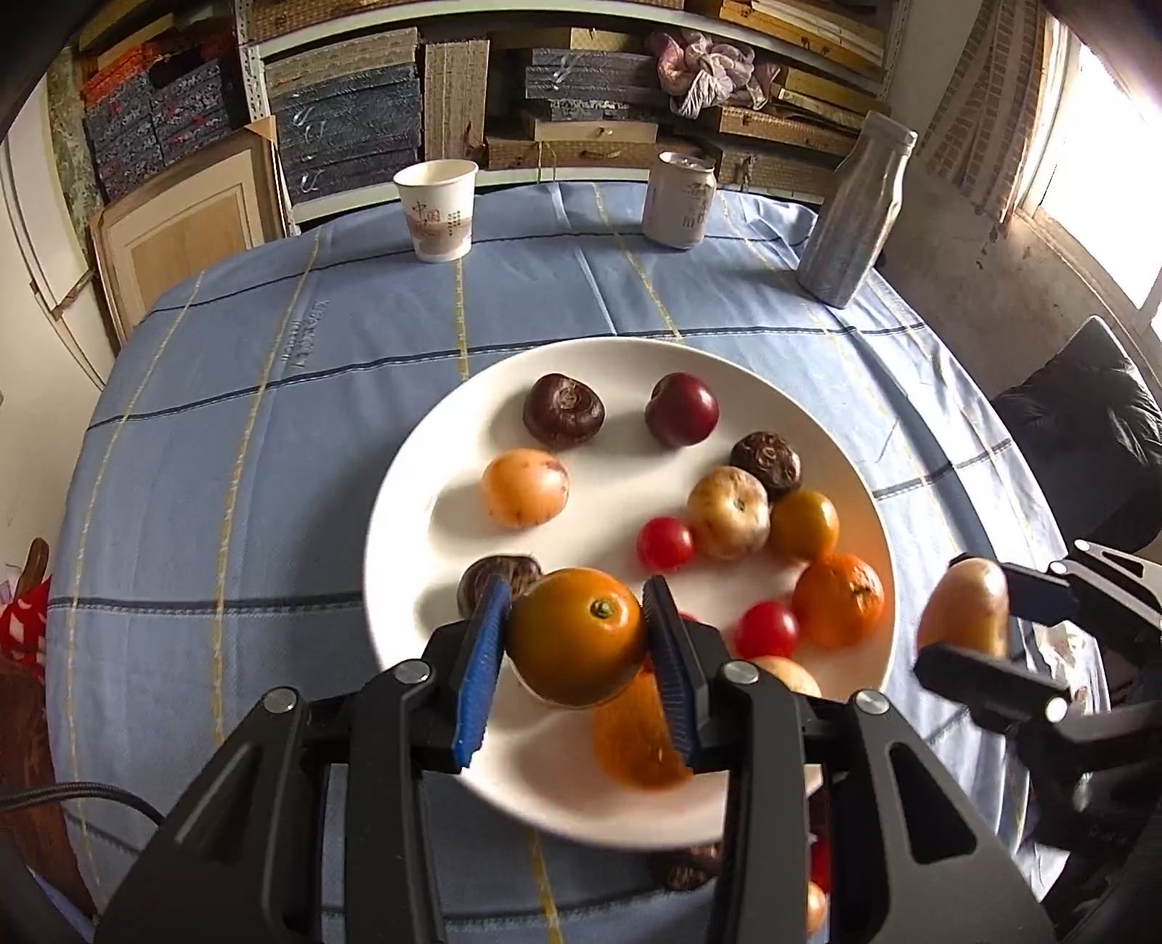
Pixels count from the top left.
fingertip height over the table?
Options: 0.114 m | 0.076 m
0.076 m

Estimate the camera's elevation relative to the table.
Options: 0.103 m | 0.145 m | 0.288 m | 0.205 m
0.205 m

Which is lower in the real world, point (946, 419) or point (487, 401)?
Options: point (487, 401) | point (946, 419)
point (946, 419)

